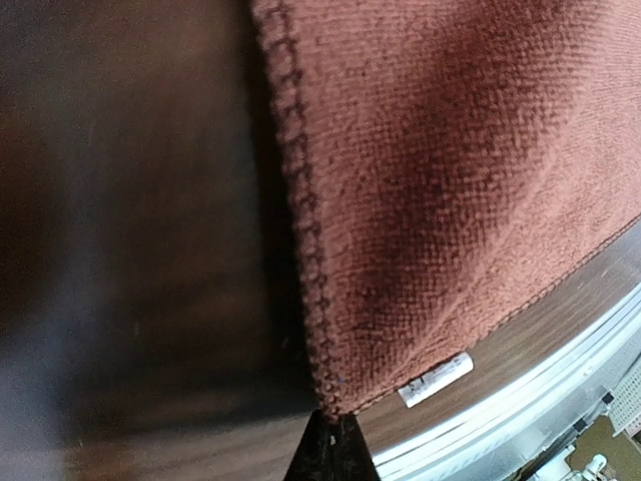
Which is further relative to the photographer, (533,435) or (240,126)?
(533,435)

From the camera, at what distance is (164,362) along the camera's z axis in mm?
70

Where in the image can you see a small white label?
(436, 380)

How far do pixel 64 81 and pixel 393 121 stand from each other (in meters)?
0.06

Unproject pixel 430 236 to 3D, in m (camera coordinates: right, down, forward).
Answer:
(0.020, -0.003, 0.065)

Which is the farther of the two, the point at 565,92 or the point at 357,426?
the point at 357,426

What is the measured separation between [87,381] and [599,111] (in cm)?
15.9

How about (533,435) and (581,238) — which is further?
(533,435)

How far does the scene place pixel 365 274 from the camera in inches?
2.68

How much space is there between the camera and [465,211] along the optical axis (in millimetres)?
63

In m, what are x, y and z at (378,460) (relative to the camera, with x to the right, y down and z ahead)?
(0.025, 0.107, 0.149)

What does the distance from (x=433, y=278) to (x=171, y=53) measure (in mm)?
64

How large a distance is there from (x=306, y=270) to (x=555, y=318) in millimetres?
140

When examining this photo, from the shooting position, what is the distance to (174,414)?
81mm

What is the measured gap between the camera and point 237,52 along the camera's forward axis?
0.144ft

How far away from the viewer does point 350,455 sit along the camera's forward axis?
0.07 m

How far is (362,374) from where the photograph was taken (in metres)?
0.08

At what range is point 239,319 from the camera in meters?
0.07
